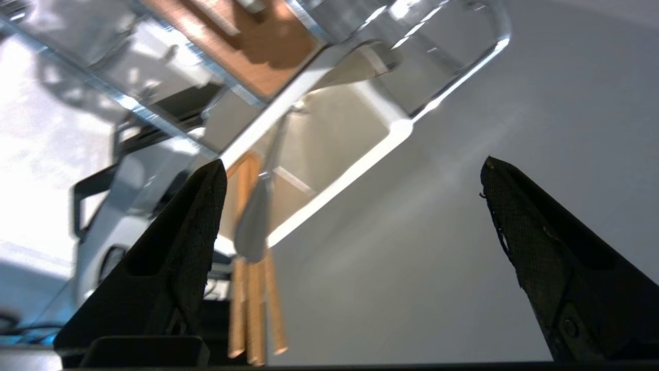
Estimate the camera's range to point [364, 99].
8.3 in
